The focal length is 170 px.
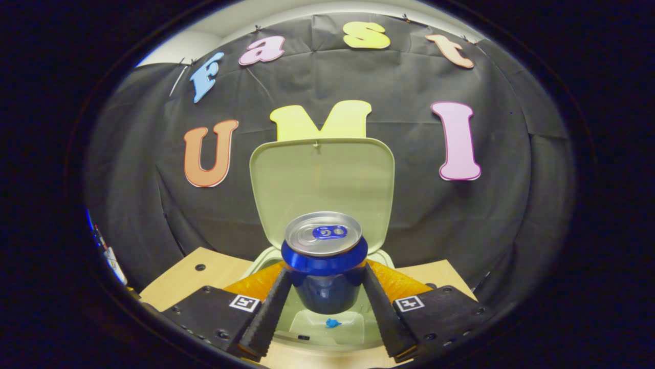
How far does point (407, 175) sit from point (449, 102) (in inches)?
13.57

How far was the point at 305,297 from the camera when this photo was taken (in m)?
0.11

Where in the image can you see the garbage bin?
[327,328]

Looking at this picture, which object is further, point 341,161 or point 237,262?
point 237,262

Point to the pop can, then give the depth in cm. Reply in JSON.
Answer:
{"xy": [324, 262], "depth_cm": 9.3}

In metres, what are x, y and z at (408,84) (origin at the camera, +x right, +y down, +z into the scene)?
(0.269, -0.408, 0.392)

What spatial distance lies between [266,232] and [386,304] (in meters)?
0.22

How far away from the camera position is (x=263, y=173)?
0.674ft

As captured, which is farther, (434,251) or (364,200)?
(434,251)

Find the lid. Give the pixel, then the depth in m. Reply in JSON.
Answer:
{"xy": [323, 187], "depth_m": 0.208}

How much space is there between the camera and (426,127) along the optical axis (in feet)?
1.34

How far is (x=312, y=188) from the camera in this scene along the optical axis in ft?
0.69

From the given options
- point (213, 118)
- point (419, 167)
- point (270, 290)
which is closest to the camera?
point (270, 290)

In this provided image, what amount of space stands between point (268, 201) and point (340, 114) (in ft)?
1.33

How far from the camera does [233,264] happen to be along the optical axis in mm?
541

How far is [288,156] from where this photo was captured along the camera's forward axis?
0.644 ft

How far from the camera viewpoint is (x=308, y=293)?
0.334 feet

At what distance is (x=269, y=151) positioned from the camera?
0.20 metres

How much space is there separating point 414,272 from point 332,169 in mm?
567

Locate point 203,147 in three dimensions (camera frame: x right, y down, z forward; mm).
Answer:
(-530, -204, 510)
